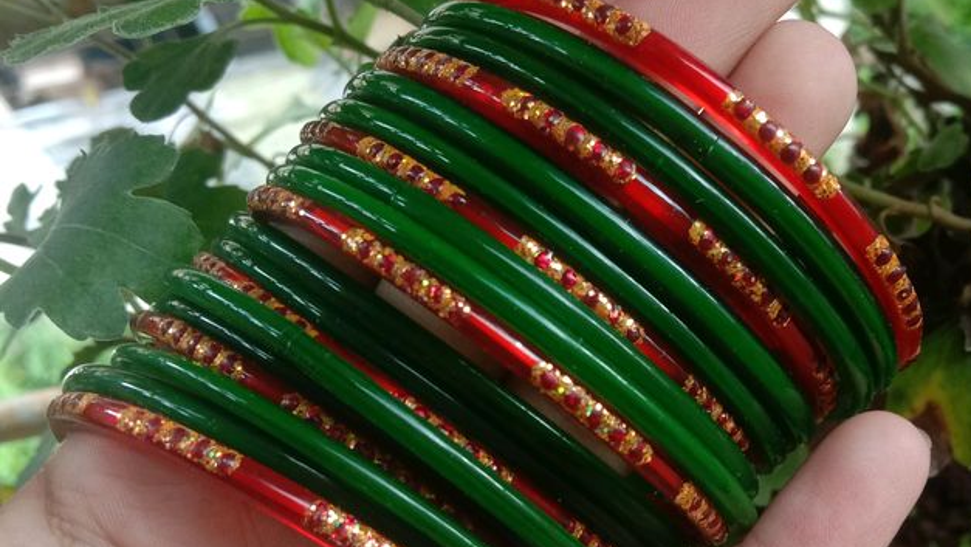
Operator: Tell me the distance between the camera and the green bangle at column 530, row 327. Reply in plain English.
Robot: Looks like 19.6 cm.
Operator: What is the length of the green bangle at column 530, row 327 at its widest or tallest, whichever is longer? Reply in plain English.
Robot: 6.4 cm or so.
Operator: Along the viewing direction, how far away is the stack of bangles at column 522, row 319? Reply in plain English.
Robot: Its depth is about 19.6 cm.
